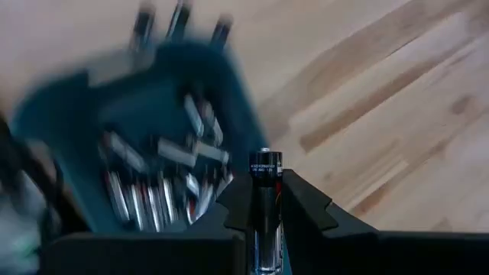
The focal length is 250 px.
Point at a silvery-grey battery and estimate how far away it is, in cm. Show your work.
Location: (170, 151)
Opposite edges: (157, 145), (195, 162)
Size in pixels = √((195 - 157)² + (162 - 145)²) = 42 px
Real size ≈ 4.0 cm
Distance from the camera = focal length × real size / size in pixels = 250 × 4.0 / 42 = 23.8 cm
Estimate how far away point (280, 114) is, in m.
0.267
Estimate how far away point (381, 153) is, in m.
0.299
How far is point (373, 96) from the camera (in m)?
0.292
